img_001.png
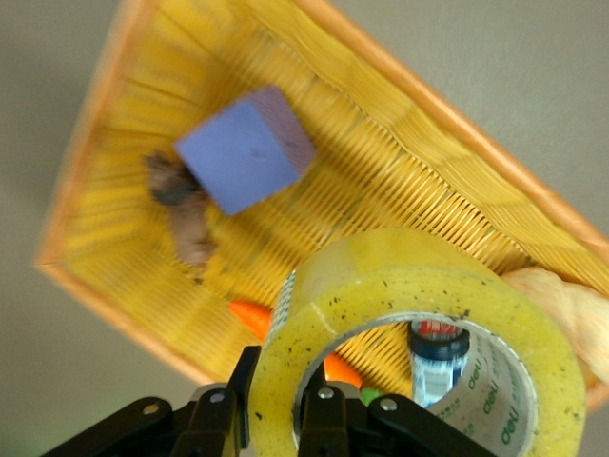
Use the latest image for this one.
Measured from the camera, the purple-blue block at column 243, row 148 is twenty-three centimetres away.
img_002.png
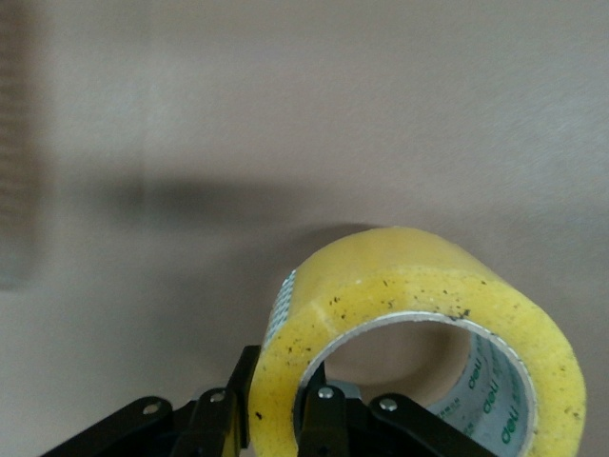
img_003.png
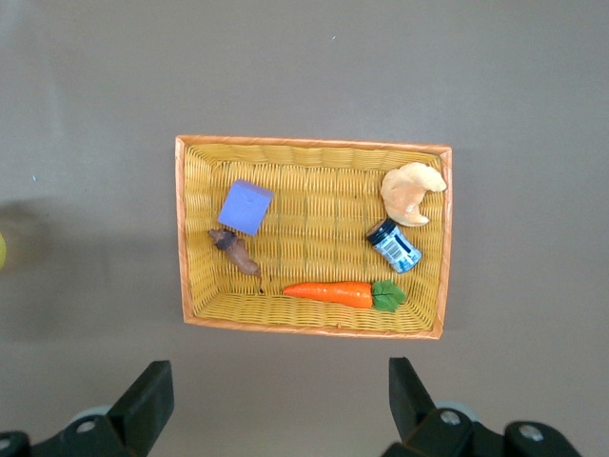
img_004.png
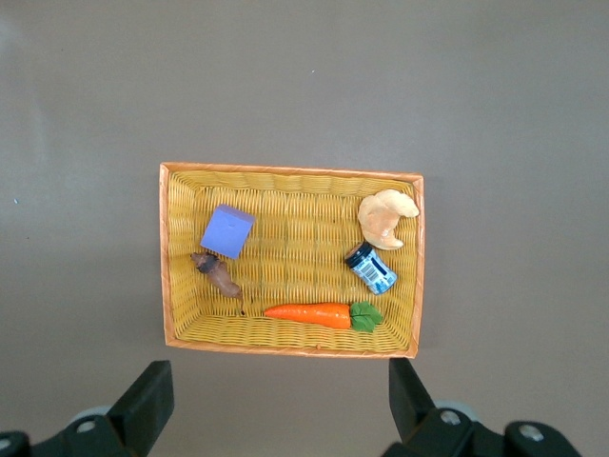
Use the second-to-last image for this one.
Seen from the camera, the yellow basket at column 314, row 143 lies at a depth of fifty-one centimetres.
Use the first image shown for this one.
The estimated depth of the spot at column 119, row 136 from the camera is twenty-five centimetres.
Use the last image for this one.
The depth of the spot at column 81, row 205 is sixty-one centimetres.
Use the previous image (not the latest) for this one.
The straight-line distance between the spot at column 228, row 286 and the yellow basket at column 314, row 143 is twenty-seven centimetres.
